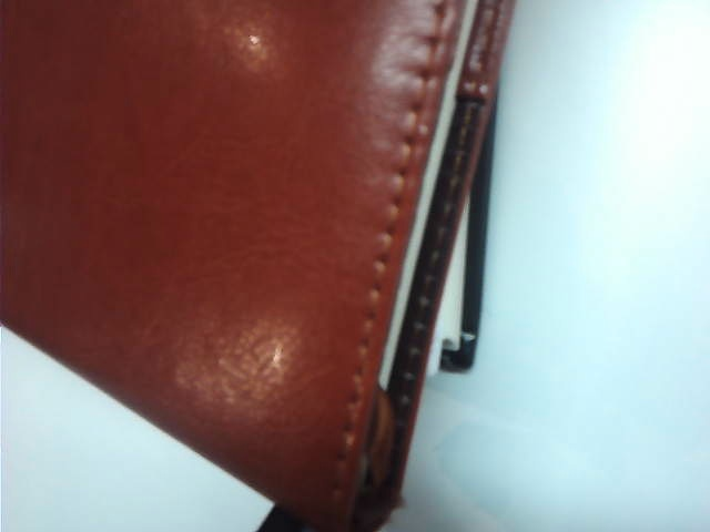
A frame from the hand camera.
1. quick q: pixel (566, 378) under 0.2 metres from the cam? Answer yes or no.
yes
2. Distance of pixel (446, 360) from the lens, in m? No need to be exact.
about 0.11 metres
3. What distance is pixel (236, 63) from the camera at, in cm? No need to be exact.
about 8 centimetres
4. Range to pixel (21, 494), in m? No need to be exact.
about 0.21 metres
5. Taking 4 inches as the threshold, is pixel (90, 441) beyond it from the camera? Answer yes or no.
yes
